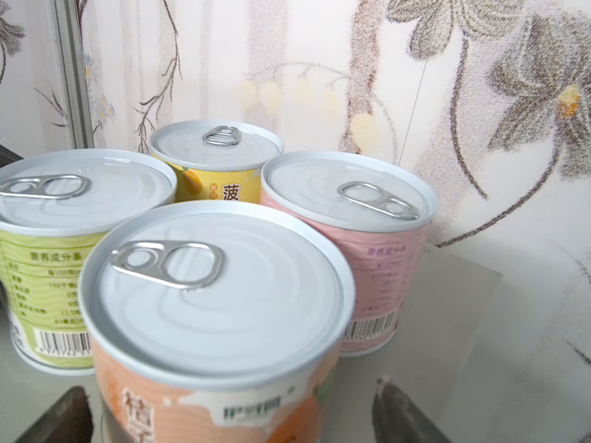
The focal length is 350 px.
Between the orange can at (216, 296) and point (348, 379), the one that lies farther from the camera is point (348, 379).
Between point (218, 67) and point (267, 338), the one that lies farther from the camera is point (218, 67).
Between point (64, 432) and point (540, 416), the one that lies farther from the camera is point (540, 416).
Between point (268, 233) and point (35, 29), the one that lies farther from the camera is point (35, 29).
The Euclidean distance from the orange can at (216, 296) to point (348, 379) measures 85 millimetres.
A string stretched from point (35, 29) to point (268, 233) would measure 682 millimetres.
